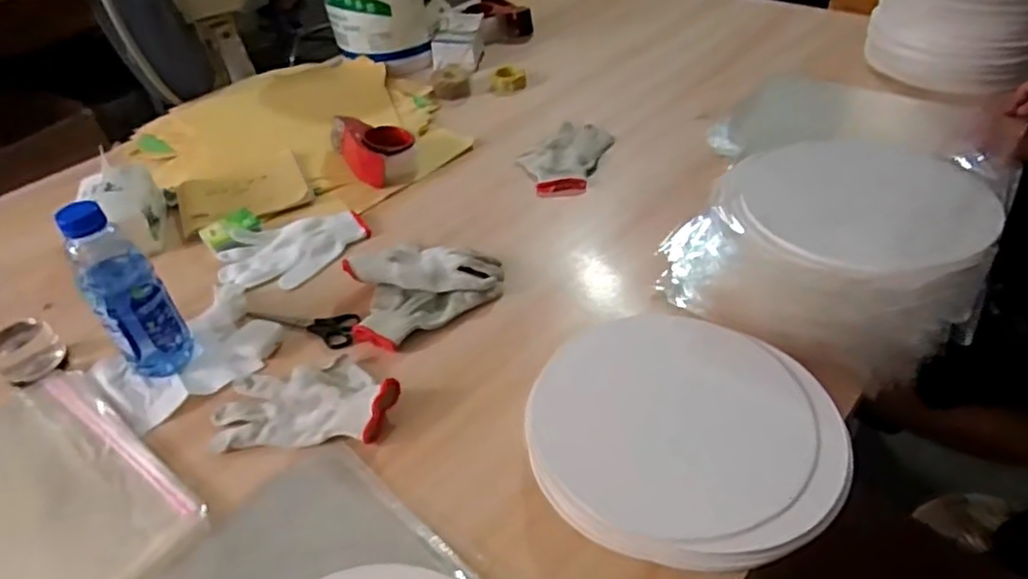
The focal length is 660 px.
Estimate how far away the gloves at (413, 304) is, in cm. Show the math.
Edge pixels: (353, 329), (502, 292)
True span across the view ≈ 18.7 cm
Span in the image = √((502 - 353)² + (329 - 292)²) = 154 px
Distance = focal length × true span / span in the image = 660 × 18.7 / 154 = 80.1 cm
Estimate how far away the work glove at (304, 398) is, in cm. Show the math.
Edge pixels: (213, 414), (397, 400)
True span across the view ≈ 18.9 cm
Span in the image = √((397 - 213)² + (414 - 400)²) = 185 px
Distance = focal length × true span / span in the image = 660 × 18.9 / 185 = 67.4 cm
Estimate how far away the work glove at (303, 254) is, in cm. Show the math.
Edge pixels: (220, 262), (370, 233)
True span across the view ≈ 20.5 cm
Span in the image = √((370 - 220)² + (262 - 233)²) = 153 px
Distance = focal length × true span / span in the image = 660 × 20.5 / 153 = 88.4 cm
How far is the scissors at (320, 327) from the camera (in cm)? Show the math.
Edge pixels: (245, 316), (360, 317)
True span across the view ≈ 13.9 cm
Span in the image = √((360 - 245)² + (317 - 316)²) = 115 px
Distance = focal length × true span / span in the image = 660 × 13.9 / 115 = 79.8 cm
